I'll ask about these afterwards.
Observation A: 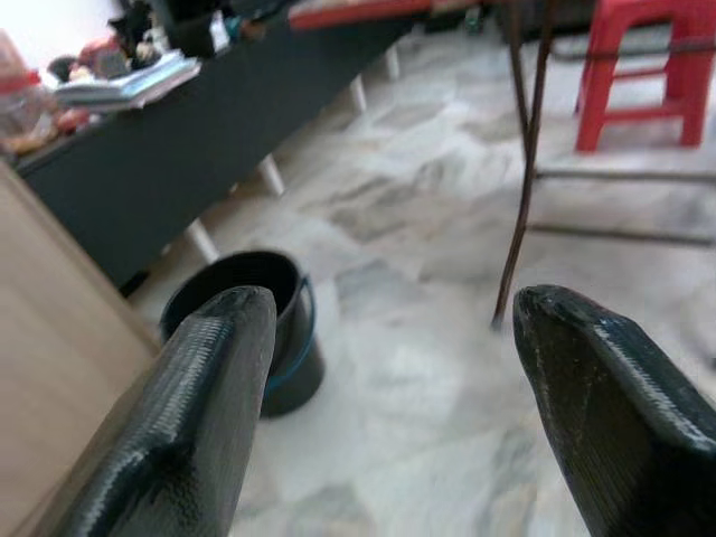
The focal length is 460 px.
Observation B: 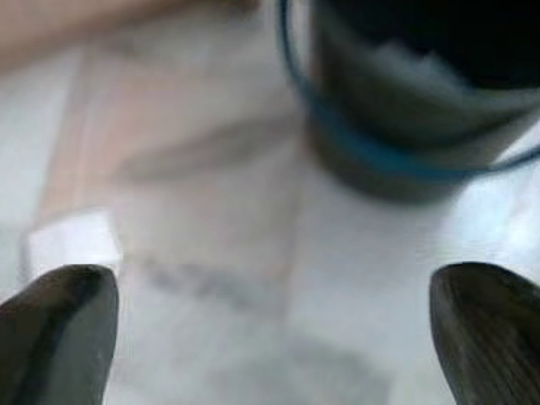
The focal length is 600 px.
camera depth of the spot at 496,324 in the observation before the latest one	100.4 cm
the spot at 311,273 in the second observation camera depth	69.0 cm
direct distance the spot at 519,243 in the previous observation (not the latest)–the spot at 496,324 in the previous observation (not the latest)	19.0 cm
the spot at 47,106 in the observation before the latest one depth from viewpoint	107.5 cm
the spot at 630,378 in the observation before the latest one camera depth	6.3 cm
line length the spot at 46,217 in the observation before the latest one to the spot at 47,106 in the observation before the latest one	42.9 cm
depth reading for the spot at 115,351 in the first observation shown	95.6 cm
